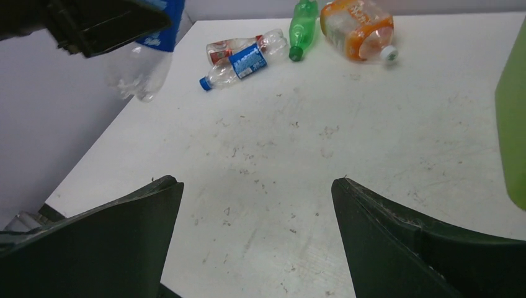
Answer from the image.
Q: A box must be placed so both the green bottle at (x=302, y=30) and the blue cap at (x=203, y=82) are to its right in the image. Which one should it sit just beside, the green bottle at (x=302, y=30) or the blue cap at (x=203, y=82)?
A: The blue cap
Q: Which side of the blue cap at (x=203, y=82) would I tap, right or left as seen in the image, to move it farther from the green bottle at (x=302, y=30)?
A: Right
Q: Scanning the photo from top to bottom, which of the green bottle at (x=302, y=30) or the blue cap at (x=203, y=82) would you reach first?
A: The green bottle
